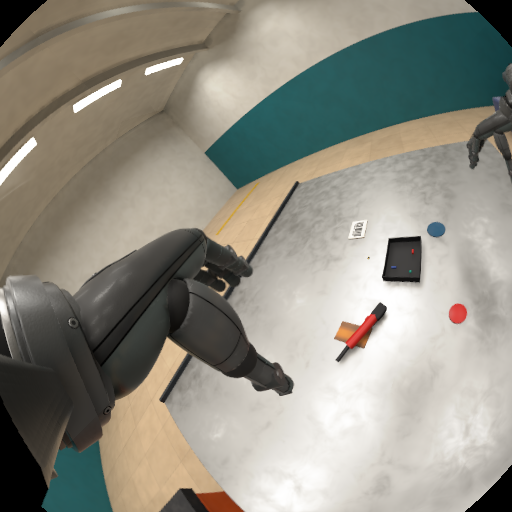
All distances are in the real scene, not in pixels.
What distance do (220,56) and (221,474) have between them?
241.56 inches

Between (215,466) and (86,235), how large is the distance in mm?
5732

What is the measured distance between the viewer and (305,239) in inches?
36.65

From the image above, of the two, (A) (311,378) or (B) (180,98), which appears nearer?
(A) (311,378)

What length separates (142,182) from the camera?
193.57 inches

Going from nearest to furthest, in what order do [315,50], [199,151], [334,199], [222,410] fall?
[222,410]
[334,199]
[315,50]
[199,151]

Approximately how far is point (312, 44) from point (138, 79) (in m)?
3.708

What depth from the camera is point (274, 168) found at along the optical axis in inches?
215.31

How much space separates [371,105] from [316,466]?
4.797 meters

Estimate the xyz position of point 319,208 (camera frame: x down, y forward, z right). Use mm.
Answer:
(-260, 1031, 347)

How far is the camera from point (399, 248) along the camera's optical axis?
539mm

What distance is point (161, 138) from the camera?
17.070ft

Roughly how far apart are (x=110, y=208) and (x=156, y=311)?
5.970 metres

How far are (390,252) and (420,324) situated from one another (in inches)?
10.74

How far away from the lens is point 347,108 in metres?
3.041

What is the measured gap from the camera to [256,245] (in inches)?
45.71

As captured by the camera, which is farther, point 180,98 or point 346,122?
point 180,98

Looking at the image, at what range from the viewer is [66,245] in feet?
11.526

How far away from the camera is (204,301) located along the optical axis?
0.087 meters

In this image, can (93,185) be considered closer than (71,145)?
No

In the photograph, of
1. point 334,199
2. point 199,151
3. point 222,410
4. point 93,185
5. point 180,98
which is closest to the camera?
point 222,410

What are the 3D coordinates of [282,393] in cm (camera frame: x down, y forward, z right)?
(11.4, 13.7, 2.2)

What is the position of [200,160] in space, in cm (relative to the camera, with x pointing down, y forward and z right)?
(-328.7, 613.1, -191.0)
